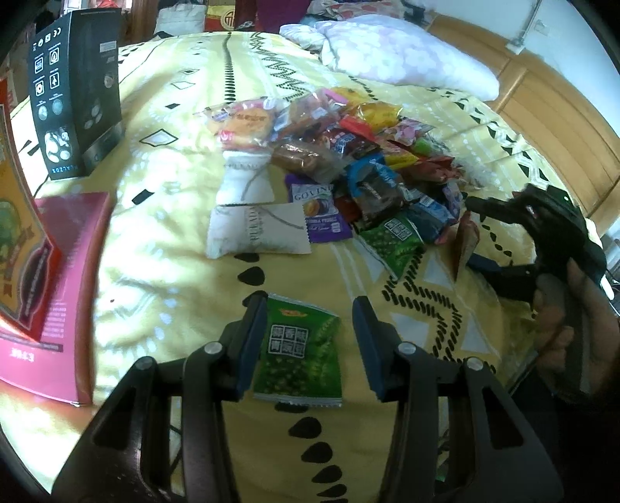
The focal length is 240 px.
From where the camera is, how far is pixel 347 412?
0.383 feet

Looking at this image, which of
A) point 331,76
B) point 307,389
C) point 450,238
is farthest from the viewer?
point 331,76

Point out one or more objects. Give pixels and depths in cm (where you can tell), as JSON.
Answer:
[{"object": "pillow", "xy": [399, 58], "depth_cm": 53.2}, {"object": "yellow bedspread", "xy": [163, 271], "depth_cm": 14.7}, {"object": "purple prune packet", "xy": [318, 213], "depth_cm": 20.4}, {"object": "pink box", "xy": [58, 290]}, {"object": "green pea packet", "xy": [298, 356], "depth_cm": 13.4}, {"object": "black box", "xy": [78, 89]}]

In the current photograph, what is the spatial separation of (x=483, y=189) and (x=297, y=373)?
1.418 feet

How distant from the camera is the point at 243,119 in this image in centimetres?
23.9

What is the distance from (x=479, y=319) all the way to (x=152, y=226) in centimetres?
30.1

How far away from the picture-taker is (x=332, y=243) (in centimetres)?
19.5

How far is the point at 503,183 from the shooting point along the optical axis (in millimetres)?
376

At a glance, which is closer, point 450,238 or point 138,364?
point 138,364

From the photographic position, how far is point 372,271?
0.188 m

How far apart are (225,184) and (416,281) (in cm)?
18.6

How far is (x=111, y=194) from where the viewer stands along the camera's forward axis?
16.5cm

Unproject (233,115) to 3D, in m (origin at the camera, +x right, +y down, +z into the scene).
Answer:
(-0.085, -0.154, 0.241)

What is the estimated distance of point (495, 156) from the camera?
412mm

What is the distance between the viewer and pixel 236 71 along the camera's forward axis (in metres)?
0.404

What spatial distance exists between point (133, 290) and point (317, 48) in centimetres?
91.3

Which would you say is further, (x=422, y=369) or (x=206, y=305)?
(x=206, y=305)

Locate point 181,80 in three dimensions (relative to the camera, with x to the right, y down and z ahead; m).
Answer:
(-0.237, -0.319, 0.327)
